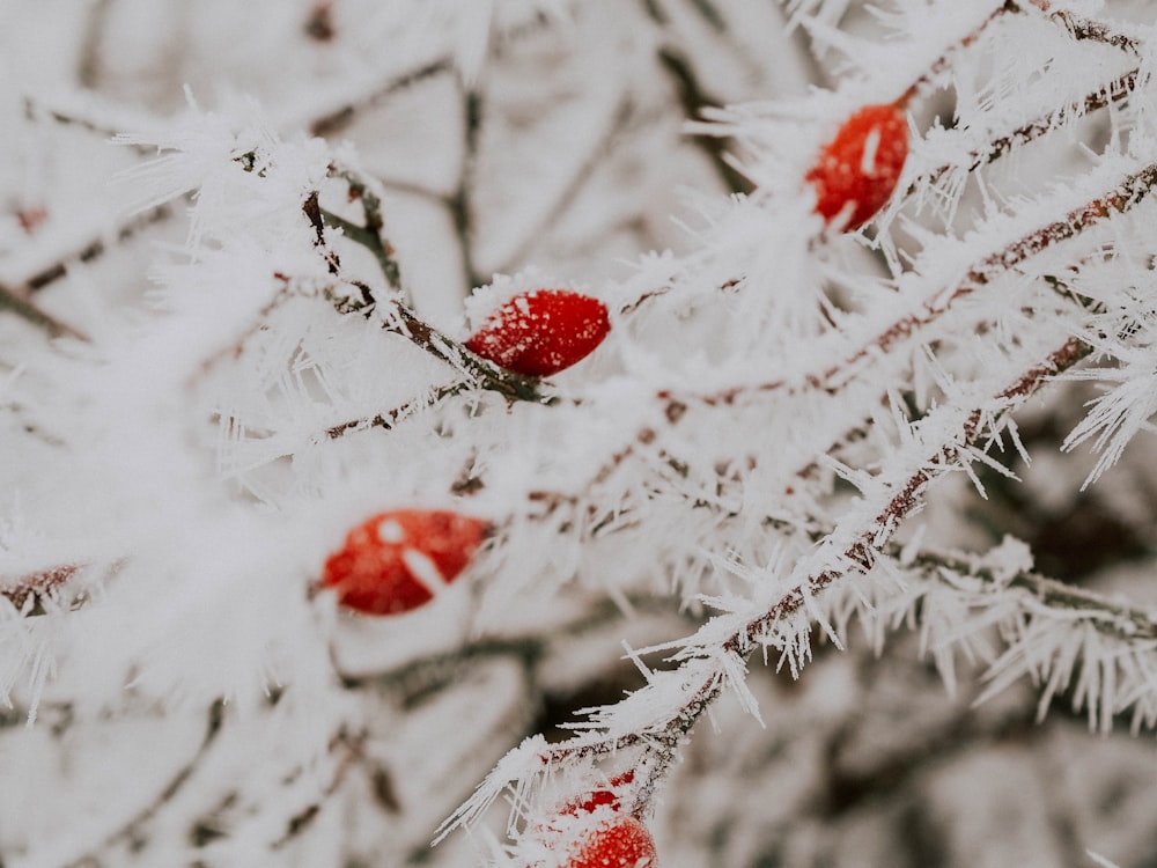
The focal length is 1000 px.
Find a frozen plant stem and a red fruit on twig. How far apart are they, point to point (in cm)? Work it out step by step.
Frozen plant stem: pixel (820, 579), depth ≈ 13.5 cm
Red fruit on twig: pixel (402, 559), depth ≈ 9.8 cm
Difference in the image plane ≈ 5.1 cm
Depth difference = 13.5 − 9.8 = 3.7 cm
Straight-line distance = √(difference in the image plane² + depth difference²) = √(5.1² + 3.7²) = 6.3 cm
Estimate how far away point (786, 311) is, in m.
0.107
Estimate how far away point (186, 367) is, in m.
0.097
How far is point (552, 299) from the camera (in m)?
0.138
